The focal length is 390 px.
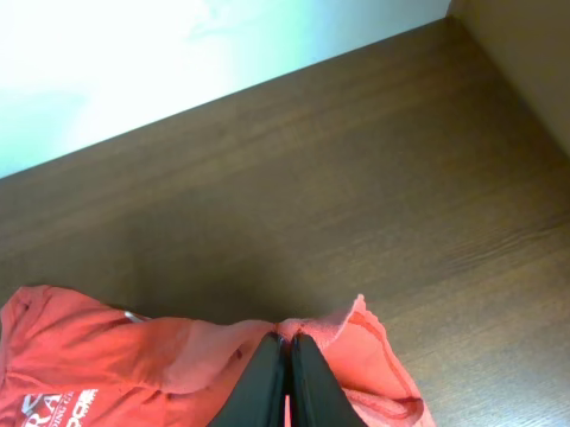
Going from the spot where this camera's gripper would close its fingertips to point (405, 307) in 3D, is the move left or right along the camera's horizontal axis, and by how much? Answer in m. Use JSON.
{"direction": "right", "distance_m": 0.159}

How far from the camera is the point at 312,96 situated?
651 mm

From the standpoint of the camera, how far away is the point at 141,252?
22.38 inches

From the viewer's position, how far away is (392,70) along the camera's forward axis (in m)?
0.660

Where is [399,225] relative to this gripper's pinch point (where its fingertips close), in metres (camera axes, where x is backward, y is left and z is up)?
(-0.456, -0.164, 0.017)

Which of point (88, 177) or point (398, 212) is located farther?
point (88, 177)

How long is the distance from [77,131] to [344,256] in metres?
0.463

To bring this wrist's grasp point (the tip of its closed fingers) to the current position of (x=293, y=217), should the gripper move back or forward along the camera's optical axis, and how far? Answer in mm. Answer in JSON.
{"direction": "forward", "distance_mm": 475}

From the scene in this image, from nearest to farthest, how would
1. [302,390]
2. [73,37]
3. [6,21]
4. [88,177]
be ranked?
[302,390]
[6,21]
[73,37]
[88,177]

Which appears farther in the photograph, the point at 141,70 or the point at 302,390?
the point at 141,70

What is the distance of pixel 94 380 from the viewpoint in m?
0.485

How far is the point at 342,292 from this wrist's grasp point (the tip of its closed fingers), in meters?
0.439

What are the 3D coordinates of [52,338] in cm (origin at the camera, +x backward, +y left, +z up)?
(-50.7, 30.7, -16.6)

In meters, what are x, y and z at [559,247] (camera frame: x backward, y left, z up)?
(-0.520, -0.375, -0.046)

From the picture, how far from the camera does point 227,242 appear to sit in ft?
1.848

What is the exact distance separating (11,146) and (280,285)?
466 millimetres

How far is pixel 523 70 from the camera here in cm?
60.0

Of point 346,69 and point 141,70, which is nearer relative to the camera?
point 141,70

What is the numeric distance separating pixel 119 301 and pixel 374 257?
1.191 feet

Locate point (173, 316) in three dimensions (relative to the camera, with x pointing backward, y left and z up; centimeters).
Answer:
(-52.8, 15.2, -14.1)

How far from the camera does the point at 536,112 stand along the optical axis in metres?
0.603

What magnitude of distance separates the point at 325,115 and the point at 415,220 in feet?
0.735

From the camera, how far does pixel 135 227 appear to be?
58.5 cm

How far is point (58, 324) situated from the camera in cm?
51.5

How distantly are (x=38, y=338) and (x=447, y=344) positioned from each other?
0.532m

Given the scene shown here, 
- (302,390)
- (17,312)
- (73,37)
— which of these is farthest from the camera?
(17,312)

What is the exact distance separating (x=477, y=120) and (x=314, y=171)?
275mm
